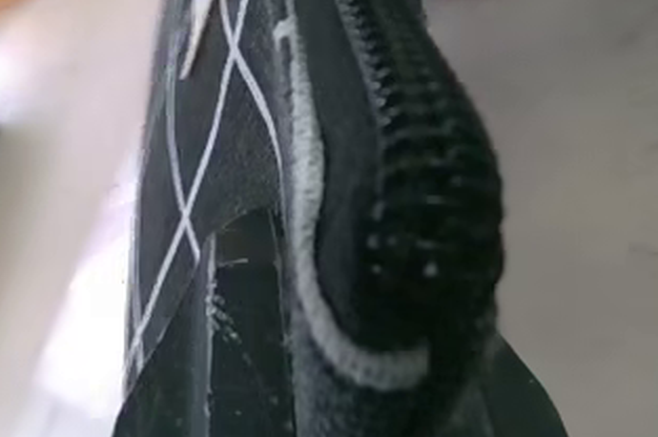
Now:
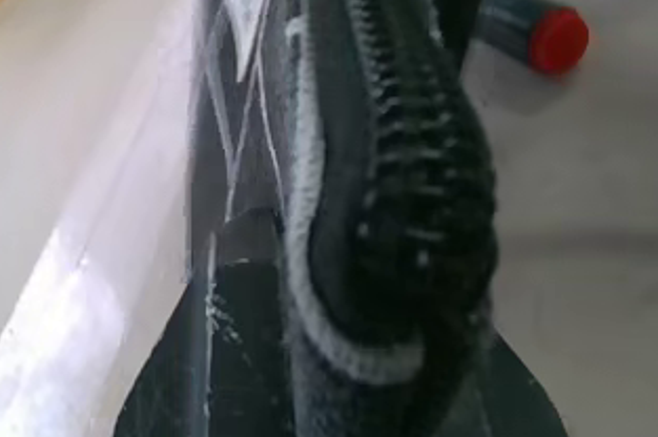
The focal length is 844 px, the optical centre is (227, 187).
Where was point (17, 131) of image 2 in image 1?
[109, 29]
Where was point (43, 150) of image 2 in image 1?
[132, 39]
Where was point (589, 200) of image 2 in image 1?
out of view
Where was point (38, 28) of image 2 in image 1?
out of view
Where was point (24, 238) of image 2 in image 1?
[123, 109]
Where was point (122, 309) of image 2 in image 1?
hidden
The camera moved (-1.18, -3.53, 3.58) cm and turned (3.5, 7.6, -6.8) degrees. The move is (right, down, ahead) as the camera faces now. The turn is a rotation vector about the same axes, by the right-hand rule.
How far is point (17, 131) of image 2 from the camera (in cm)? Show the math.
Same point in image 1: (109, 29)
Lens distortion: small
Without the rotation = (109, 29) rotated by (-3.5, -7.6, 6.8) degrees = (11, 59)
Shift in y = 59 - 131 = -72 px
Pixels from centre = 59 - 187 = -128 px
Depth = (focal length × move down - pixels from centre × move ahead) / shift = (844 × (-3.53) - (-128) × 3.58) / (-72) = (-2979.32 - (-458.24)) / (-72) = -2521.08 / (-72) = 35.0 cm
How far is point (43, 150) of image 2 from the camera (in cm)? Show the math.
Same point in image 1: (132, 39)
Lens distortion: small
Without the rotation = (132, 39) rotated by (-3.5, -7.6, 6.8) degrees = (33, 72)
Shift in y = 72 - 150 = -78 px
Pixels from centre = 72 - 187 = -115 px
Depth = (focal length × move down - pixels from centre × move ahead) / shift = (844 × (-3.53) - (-115) × 3.58) / (-78) = (-2979.32 - (-411.7)) / (-78) = -2567.62 / (-78) = 32.9 cm
